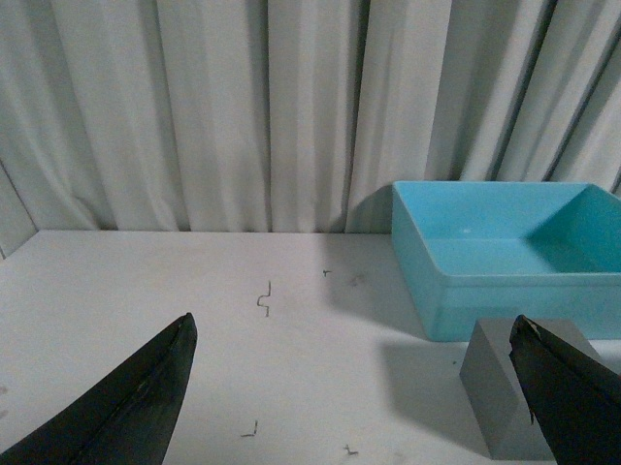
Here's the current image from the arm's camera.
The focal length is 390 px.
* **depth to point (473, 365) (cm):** 37
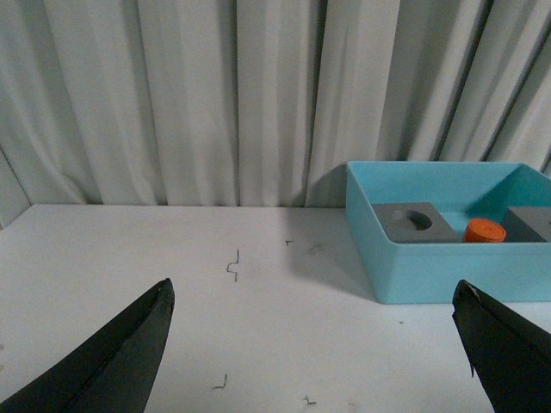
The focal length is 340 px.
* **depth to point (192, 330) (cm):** 41
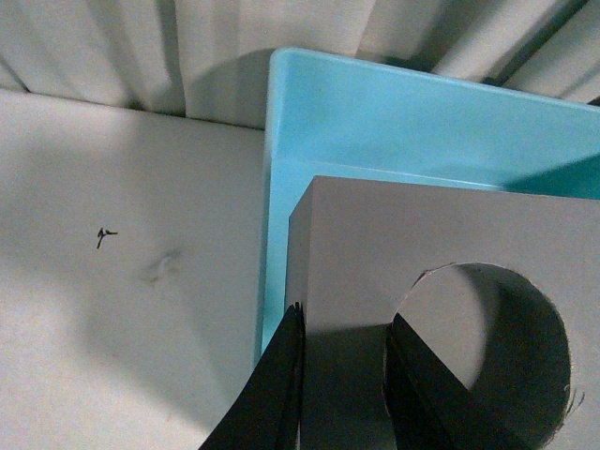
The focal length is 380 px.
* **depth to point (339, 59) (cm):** 23
